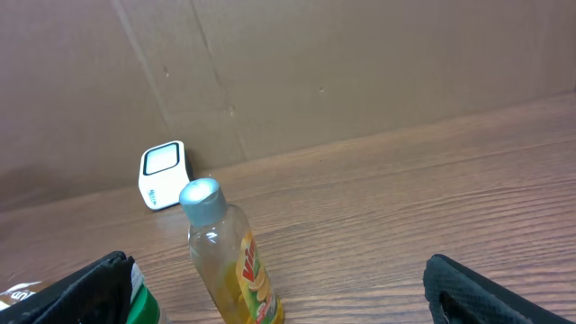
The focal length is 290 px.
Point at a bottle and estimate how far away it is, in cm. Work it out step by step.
Pixel: (225, 256)
Edge pixels: (196, 268), (255, 245)
Apparent size = √((255 − 196)² + (268 − 245)²) = 63 px
True size ≈ 4.8 cm
Distance = focal length × true size ÷ apparent size = 290 × 4.8 ÷ 63 = 22.1 cm
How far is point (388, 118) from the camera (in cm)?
59.6
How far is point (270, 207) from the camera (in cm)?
46.5
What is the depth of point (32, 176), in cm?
73.4
